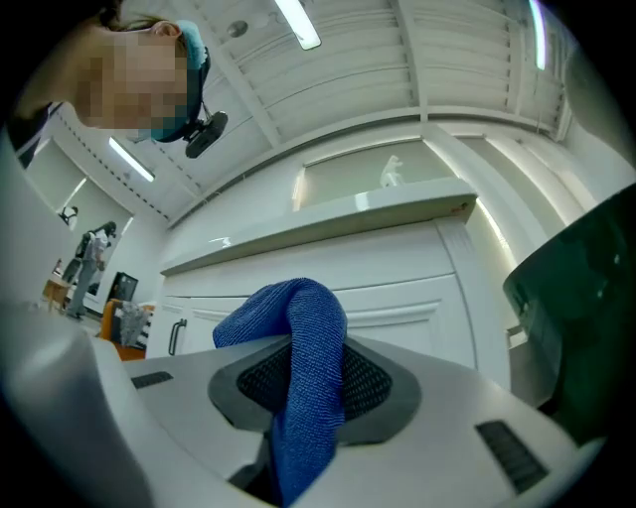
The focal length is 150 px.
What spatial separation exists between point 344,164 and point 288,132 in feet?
3.162

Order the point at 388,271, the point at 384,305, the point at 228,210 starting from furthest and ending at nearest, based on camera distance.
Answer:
the point at 228,210 → the point at 388,271 → the point at 384,305

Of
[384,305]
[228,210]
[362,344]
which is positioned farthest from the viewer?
[228,210]

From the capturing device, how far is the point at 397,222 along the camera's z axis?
22.0cm

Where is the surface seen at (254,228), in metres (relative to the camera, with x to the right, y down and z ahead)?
(-0.132, -0.061, 0.294)

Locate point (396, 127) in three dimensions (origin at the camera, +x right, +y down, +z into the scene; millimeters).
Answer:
(941, -1598, 1362)

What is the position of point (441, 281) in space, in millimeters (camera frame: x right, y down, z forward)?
(159, 30, 162)

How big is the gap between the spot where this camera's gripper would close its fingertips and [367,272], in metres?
0.133

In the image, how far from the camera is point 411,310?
0.529ft

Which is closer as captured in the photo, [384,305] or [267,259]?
[384,305]

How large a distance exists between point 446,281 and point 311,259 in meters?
0.205

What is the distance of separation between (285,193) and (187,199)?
9.319ft

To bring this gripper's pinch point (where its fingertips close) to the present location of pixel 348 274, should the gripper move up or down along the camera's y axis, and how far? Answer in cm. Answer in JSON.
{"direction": "up", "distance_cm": 2.9}

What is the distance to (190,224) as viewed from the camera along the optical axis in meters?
2.323

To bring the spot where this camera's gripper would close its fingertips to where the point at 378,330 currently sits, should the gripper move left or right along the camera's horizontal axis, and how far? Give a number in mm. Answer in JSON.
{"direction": "right", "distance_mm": 81}

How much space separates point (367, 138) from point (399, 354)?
2178 millimetres

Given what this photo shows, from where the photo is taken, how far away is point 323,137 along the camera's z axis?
1.681m

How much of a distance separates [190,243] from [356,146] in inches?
107.00

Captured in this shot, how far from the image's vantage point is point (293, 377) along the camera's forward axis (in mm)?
77

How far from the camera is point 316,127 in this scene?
1621 mm

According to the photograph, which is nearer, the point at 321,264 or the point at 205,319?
the point at 321,264

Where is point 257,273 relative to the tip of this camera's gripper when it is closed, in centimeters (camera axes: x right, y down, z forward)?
(-11.5, -2.2, 18.2)

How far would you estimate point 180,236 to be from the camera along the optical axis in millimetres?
2301

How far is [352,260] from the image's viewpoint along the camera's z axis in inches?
8.96

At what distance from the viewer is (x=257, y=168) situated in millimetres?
2052

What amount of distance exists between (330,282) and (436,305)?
0.147 m

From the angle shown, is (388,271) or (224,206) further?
(224,206)
